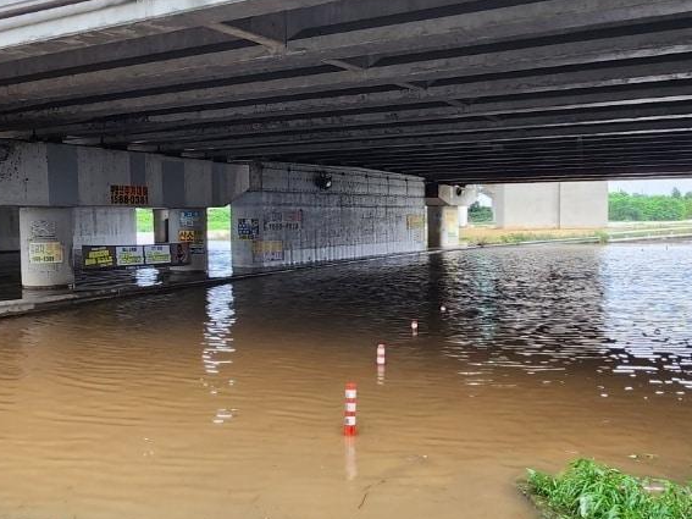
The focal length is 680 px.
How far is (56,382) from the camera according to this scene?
1072 centimetres

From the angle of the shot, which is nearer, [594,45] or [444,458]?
[444,458]

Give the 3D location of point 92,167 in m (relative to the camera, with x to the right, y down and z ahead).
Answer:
(-8.08, -2.93, 21.96)

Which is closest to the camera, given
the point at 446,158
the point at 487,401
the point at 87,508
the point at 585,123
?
the point at 87,508

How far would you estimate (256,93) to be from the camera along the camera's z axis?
13565 mm

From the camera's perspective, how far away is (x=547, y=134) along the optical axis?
2074cm

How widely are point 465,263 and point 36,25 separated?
1086 inches

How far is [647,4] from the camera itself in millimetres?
8021

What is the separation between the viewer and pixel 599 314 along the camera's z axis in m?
17.9

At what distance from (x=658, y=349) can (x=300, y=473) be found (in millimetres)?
9128

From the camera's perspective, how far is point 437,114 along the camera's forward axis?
16640 millimetres

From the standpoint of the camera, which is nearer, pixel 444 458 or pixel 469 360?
pixel 444 458

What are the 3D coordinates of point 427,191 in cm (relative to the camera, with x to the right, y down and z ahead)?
(527, -439, 4369)

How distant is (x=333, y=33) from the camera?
9870 millimetres

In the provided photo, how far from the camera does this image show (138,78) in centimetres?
1234

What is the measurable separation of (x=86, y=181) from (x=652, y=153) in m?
20.8

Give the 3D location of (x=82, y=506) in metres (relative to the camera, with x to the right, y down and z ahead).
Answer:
(-2.31, 2.17, 6.08)

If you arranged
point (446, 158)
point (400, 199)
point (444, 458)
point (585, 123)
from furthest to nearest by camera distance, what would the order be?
point (400, 199), point (446, 158), point (585, 123), point (444, 458)

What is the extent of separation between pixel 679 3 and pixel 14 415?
9.65 meters

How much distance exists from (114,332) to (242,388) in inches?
243

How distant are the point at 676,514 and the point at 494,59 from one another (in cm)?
818

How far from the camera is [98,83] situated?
12.7 metres
